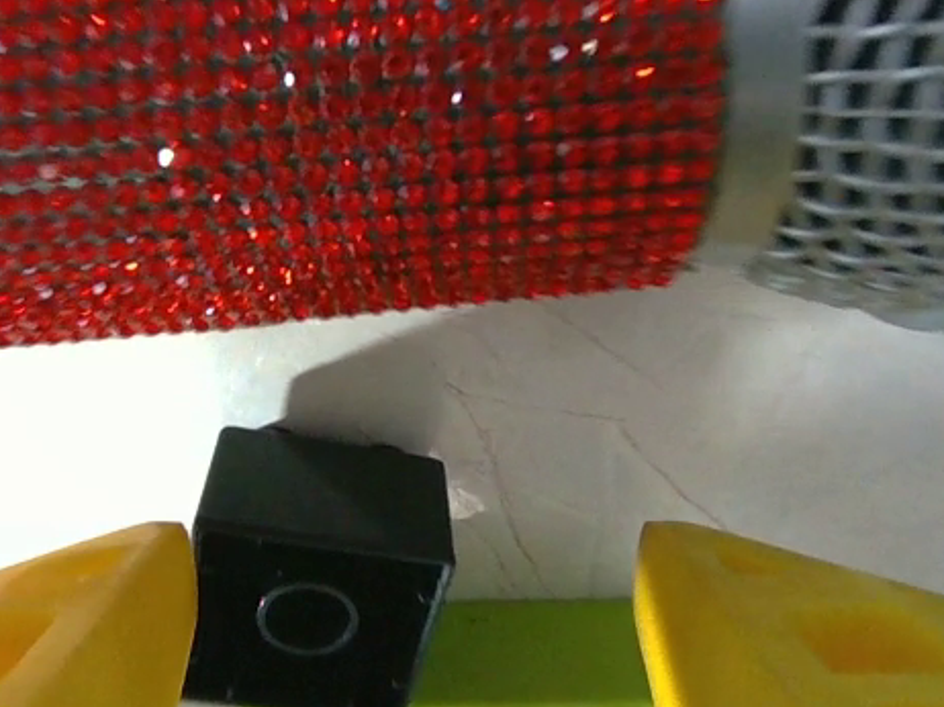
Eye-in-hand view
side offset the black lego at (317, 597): 1 centimeter to the left
